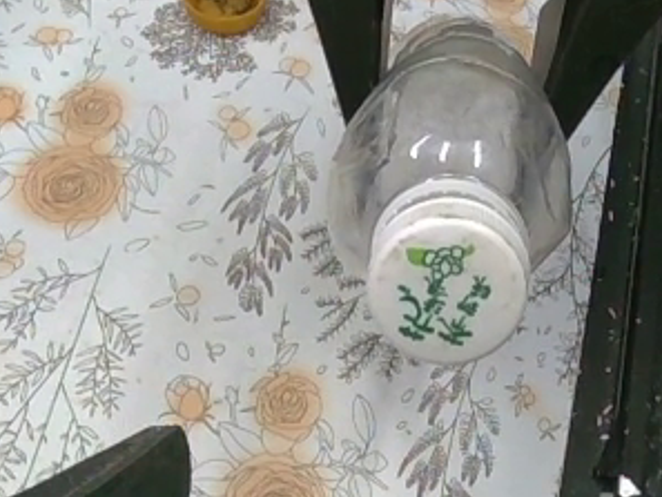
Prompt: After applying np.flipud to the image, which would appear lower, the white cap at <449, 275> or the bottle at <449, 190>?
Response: the bottle

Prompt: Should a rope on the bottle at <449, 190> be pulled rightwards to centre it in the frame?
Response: no

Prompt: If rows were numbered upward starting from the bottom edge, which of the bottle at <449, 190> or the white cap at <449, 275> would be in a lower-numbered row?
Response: the white cap

